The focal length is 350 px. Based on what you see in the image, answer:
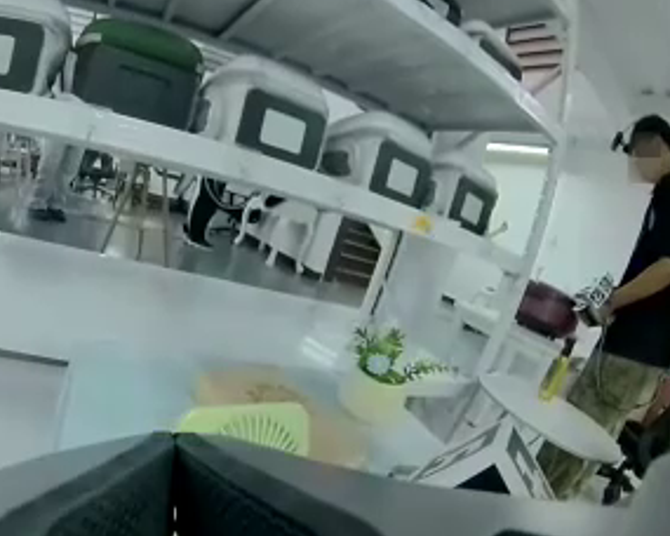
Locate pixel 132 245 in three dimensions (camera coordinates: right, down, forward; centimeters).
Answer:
(-157.9, -18.2, 250.5)

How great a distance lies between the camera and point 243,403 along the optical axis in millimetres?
462

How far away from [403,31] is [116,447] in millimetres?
951

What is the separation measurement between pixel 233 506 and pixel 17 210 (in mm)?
3546

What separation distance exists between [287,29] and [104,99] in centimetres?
58.8

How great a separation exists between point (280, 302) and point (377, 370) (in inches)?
27.30

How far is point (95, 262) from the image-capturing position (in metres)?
0.880

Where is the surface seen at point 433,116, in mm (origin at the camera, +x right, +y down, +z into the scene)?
(408, -569, 1410)

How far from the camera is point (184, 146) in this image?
0.500m

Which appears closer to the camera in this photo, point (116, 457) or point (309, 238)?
point (116, 457)

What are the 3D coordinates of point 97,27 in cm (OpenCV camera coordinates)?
(-42.1, -50.0, 51.0)

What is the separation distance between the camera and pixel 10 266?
0.597 metres

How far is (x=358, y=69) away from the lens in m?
1.121

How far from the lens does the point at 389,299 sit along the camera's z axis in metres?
1.702

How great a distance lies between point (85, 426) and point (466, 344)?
1.862m

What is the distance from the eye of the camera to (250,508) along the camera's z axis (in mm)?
76

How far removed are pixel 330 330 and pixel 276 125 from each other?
0.647 m

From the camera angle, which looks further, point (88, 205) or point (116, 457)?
point (88, 205)

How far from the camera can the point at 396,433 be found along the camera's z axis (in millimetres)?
649

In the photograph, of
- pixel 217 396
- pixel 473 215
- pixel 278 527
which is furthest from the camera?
pixel 473 215

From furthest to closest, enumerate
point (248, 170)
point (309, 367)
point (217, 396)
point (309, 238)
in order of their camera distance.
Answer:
point (309, 238) > point (309, 367) > point (248, 170) > point (217, 396)

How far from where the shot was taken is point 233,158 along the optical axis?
554 mm

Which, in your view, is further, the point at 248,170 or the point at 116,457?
the point at 248,170
